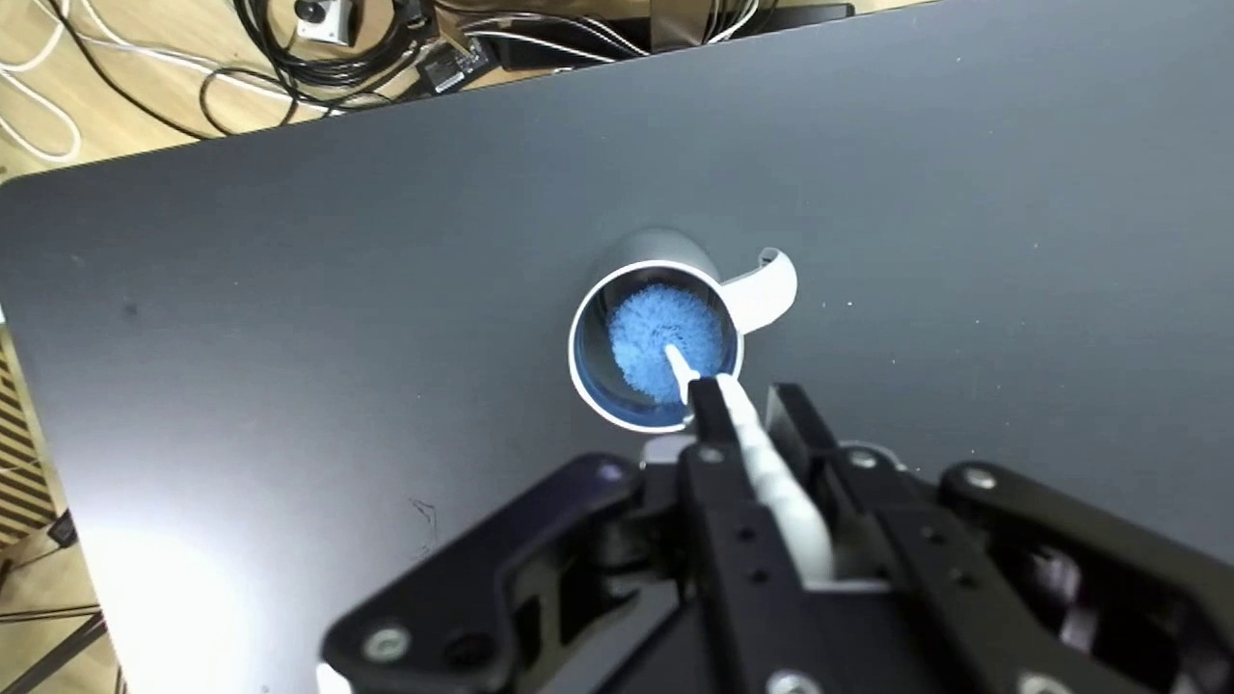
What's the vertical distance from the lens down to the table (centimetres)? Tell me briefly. It's 56.5cm up.
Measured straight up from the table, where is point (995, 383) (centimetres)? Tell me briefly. It's 0.0cm up.
